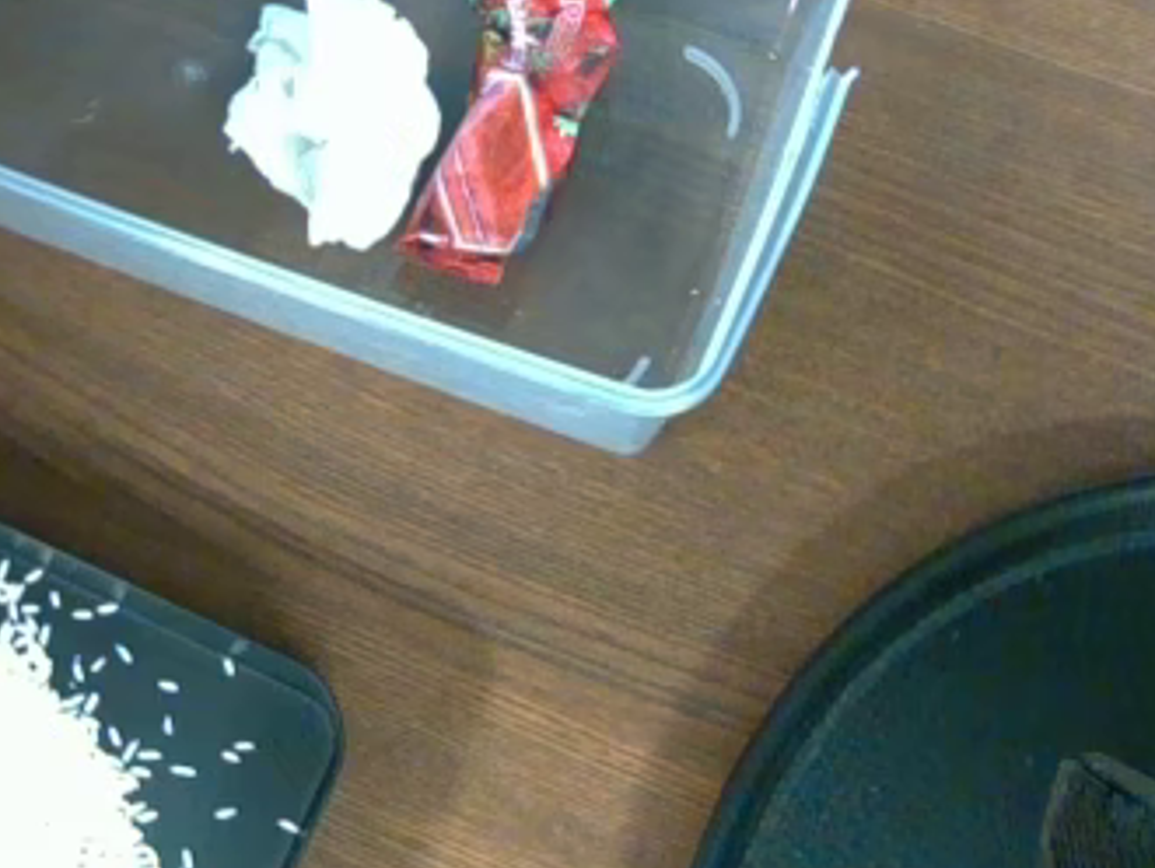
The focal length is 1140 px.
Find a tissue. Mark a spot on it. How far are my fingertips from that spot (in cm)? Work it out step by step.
Where the fingertips would meet: pixel (486, 822), depth ~ 9.5 cm
Tissue: pixel (330, 117), depth ~ 37.3 cm
Ahead = object depth - fingertip depth = 37.3 - 9.5 = 27.8 cm
Right of the fingertips ~ -5.4 cm
Down from the fingertips ~ -13.3 cm
Total distance = sqrt(ahead**2 + right**2 + down**2) = sqrt(27.8**2 + (-5.4)**2 + (-13.3)**2) = 31.3 cm
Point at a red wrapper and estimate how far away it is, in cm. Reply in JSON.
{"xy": [547, 12], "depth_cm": 39.4}
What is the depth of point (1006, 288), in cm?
39.1
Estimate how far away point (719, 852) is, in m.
0.333
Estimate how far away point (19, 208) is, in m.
0.347
